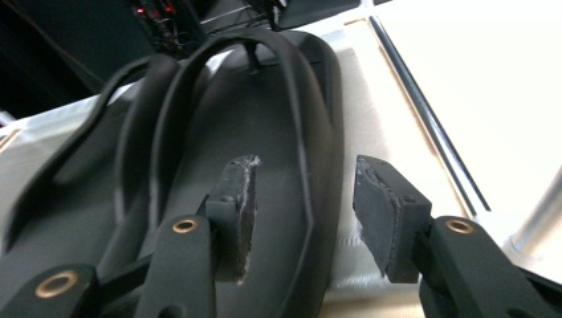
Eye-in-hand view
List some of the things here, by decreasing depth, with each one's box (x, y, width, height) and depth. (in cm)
1. black flip-flop: [142, 29, 201, 288], 19.9 cm
2. black flip-flop: [0, 54, 179, 255], 17.4 cm

